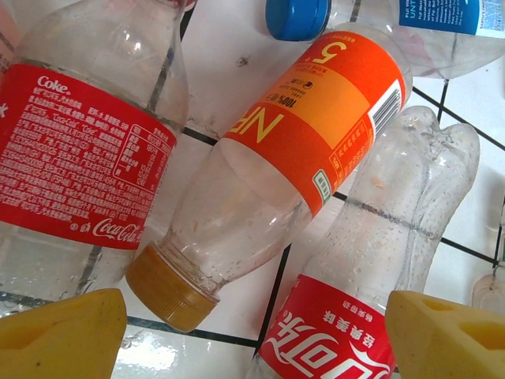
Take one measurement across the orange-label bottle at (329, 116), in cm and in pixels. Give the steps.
Actual size ≈ 5.3 cm
Edges: (284, 75), (368, 150)
Apparent size = √((368 − 284)² + (150 − 75)²) = 113 px
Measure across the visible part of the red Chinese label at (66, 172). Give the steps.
Actual size ≈ 4.5 cm
Edges: (45, 232), (97, 88)
Apparent size = √((97 − 45)² + (232 − 88)²) = 153 px
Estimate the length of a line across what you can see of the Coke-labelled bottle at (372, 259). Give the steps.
Actual size ≈ 5.5 cm
Edges: (326, 235), (424, 287)
Apparent size = √((424 − 326)² + (287 − 235)²) = 111 px
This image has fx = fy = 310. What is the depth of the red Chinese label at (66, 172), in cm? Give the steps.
Distance from the camera = focal length × actual size ÷ apparent size = 310 × 4.5 ÷ 153 = 9.1 cm
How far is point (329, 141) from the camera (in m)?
0.130
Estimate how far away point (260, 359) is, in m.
0.152
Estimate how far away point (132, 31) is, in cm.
11.9
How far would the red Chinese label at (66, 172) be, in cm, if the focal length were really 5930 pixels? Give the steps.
Distance from the camera = focal length × actual size ÷ apparent size = 5930 × 4.5 ÷ 153 = 174.4 cm
